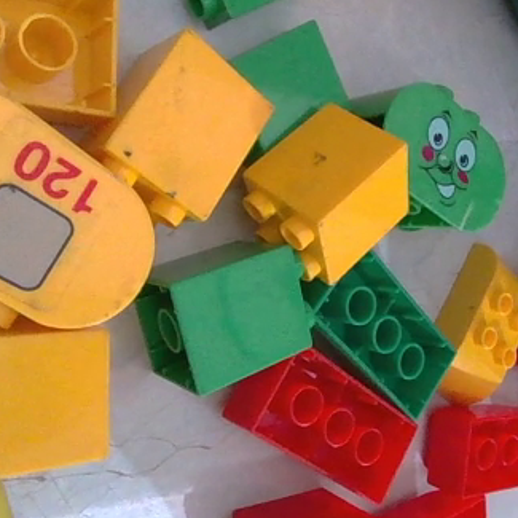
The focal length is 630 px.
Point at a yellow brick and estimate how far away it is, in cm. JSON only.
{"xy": [329, 192], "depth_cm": 17.5}
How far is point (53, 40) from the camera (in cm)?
15.0
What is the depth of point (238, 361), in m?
0.17
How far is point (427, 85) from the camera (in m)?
0.21
